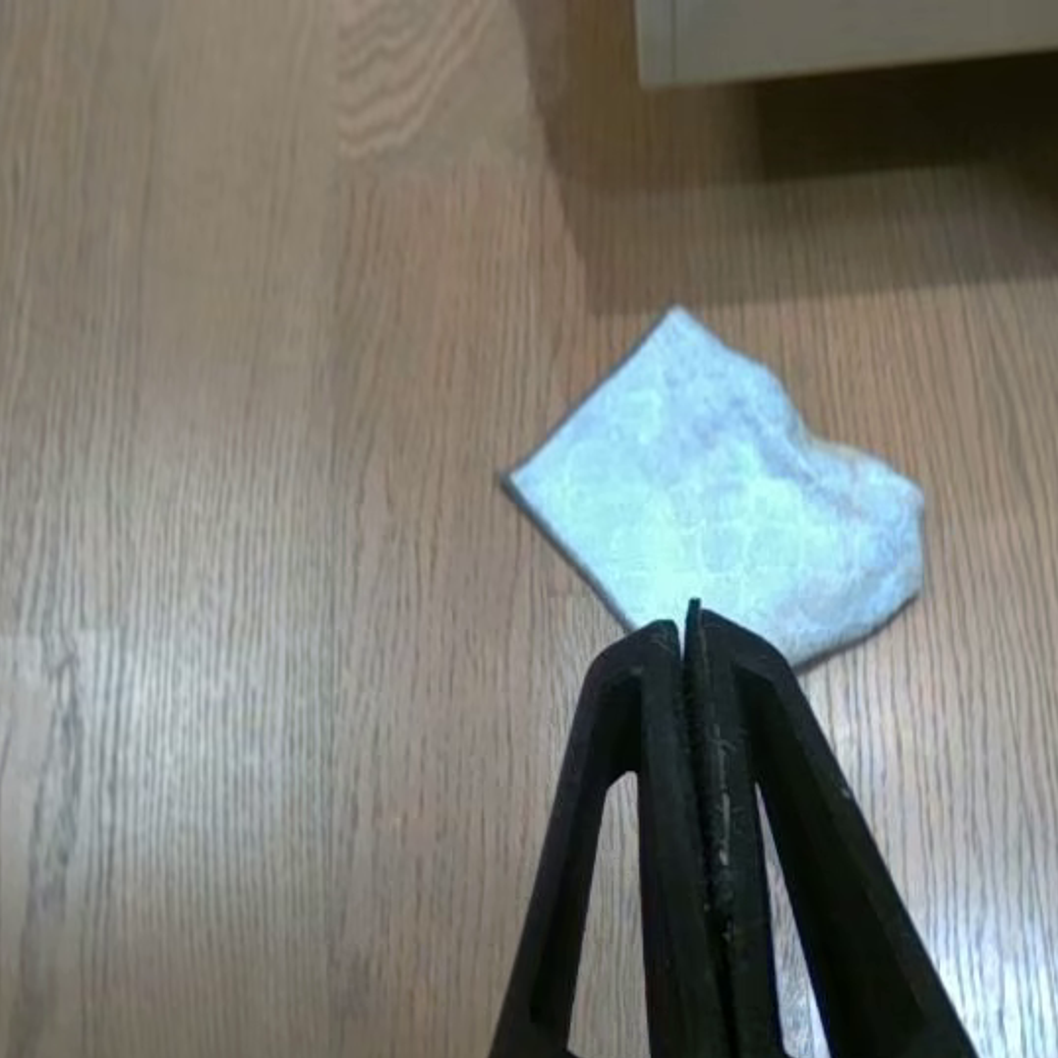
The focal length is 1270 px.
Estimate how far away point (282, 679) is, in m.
0.740
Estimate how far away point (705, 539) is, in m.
0.725
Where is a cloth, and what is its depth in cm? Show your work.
Position in the image: (687, 494)
Edges: (597, 387), (856, 640)
Apparent size = sqrt((856 - 597)^2 + (640 - 387)^2) = 362 px
Actual size: about 21.7 cm
Distance from the camera = focal length * actual size / apparent size = 1270 * 21.7 / 362 = 76.1 cm
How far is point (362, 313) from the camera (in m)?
0.809
